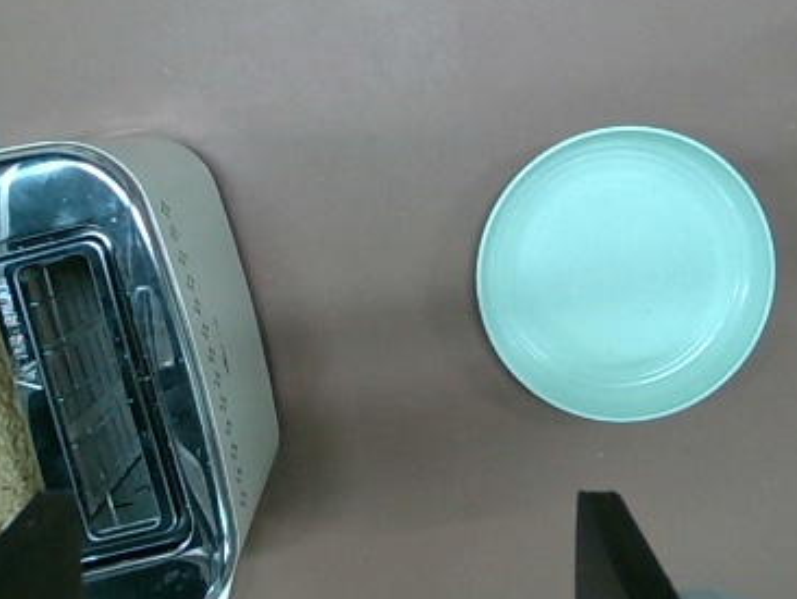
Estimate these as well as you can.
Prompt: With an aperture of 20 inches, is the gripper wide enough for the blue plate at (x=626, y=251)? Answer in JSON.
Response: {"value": true}

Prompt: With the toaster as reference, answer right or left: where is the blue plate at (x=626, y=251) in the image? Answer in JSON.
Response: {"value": "right"}

